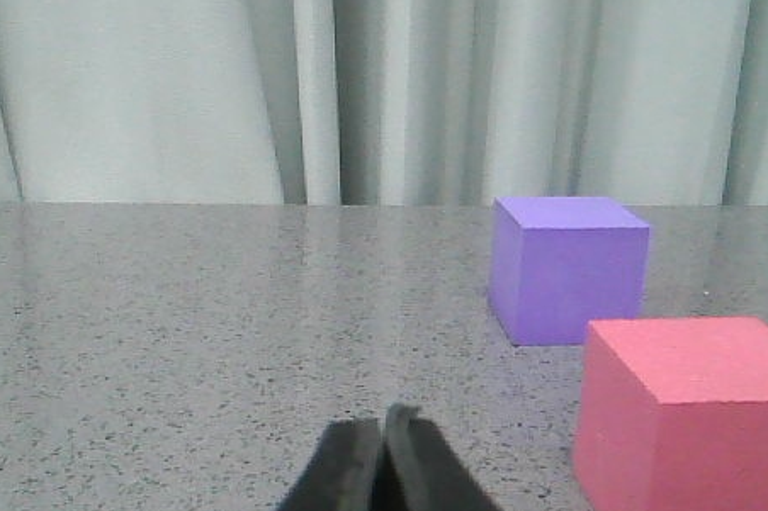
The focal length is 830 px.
Suppose the pinkish-red cube at (714, 447) gets flicked horizontally so it crosses the whole picture before leaving. Does it go right or left?

left

If the two were slid sideways, each keeping its distance from the camera, until they overlapped in the picture, which of the pinkish-red cube at (714, 447) or the purple cube at (568, 255) would be on top?

the pinkish-red cube

